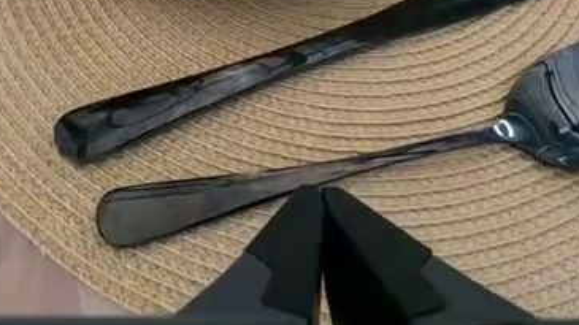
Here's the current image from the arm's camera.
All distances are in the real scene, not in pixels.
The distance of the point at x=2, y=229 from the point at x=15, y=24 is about 7 centimetres.
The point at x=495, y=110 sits 17 centimetres from the camera.
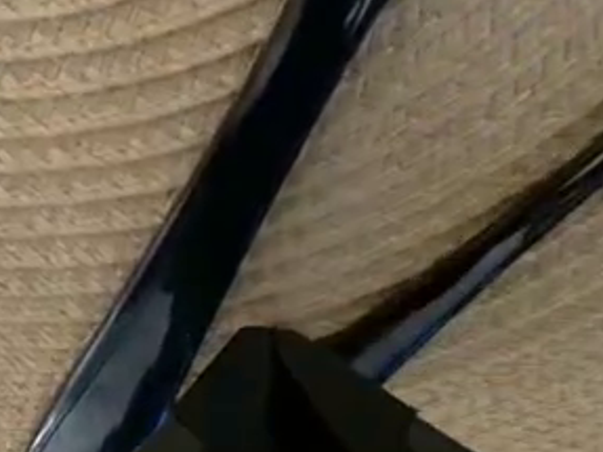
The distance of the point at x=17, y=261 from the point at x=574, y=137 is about 9 centimetres.
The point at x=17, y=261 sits 11 centimetres from the camera.
